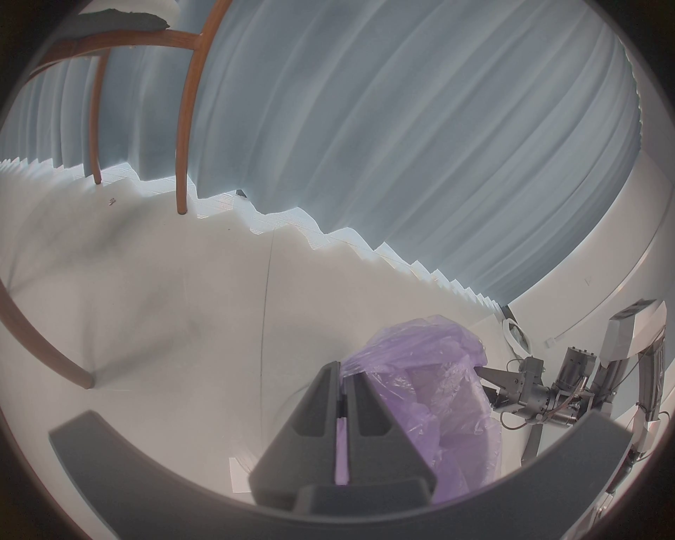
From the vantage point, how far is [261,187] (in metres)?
0.441

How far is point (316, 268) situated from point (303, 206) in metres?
0.211

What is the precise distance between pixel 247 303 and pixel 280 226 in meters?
0.274

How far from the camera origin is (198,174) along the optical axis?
35.8cm

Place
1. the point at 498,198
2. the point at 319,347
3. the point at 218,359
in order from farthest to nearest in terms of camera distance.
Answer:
the point at 498,198, the point at 319,347, the point at 218,359

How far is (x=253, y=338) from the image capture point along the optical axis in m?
0.305

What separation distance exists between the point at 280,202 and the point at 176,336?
0.409 m

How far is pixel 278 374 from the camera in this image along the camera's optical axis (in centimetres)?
28.8

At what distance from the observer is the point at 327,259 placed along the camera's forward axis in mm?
542

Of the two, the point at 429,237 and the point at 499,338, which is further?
the point at 499,338

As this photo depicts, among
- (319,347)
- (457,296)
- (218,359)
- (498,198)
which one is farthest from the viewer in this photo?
(457,296)

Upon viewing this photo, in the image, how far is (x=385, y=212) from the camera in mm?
591

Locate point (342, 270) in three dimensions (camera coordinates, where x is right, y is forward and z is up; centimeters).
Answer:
(1.7, 54.9, 0.1)

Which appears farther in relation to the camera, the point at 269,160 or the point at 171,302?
the point at 269,160

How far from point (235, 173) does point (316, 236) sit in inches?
12.18

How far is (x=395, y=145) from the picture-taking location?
0.426 metres

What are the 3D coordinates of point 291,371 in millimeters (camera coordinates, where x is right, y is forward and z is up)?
(-82, 302, -183)

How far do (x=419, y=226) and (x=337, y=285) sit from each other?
41.2 centimetres

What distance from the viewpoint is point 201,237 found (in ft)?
1.200

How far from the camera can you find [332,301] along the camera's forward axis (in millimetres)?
454

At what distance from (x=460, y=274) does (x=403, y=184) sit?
68.5 cm

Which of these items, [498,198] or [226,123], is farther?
[498,198]

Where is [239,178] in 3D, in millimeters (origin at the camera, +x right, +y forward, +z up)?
(-279, 452, 265)
